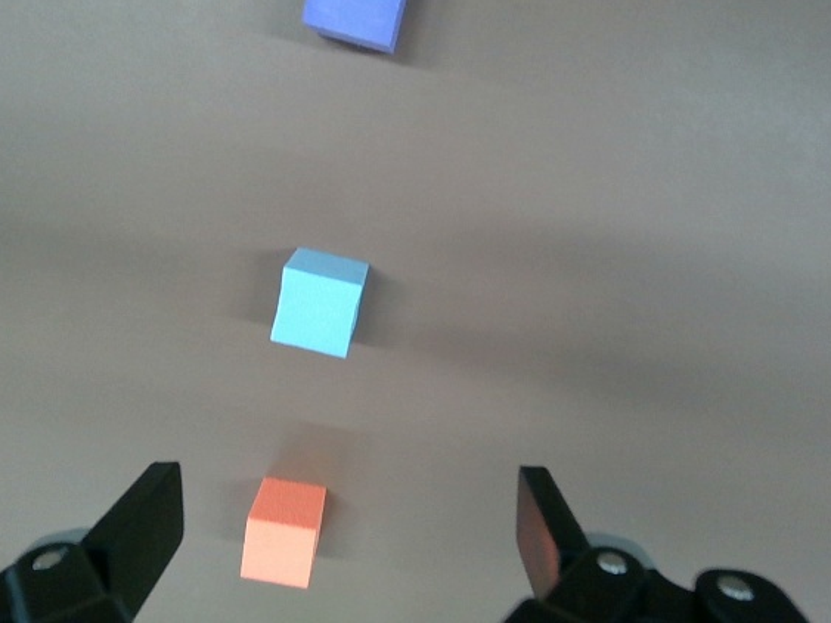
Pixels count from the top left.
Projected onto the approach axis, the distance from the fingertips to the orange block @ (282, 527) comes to 30.2 centimeters.
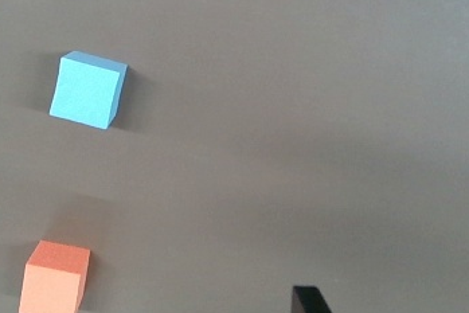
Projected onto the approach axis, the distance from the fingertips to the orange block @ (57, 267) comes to 38.5 centimeters.
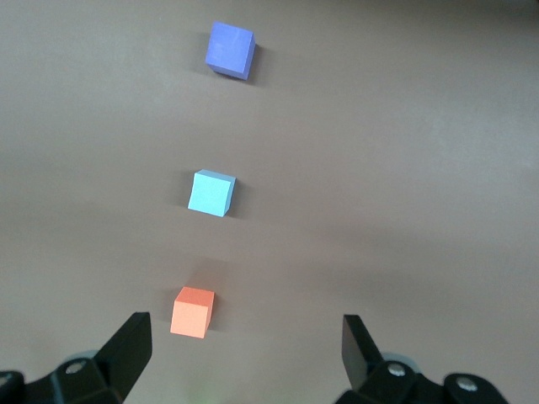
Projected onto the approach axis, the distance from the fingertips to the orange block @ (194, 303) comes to 39.5 centimeters.
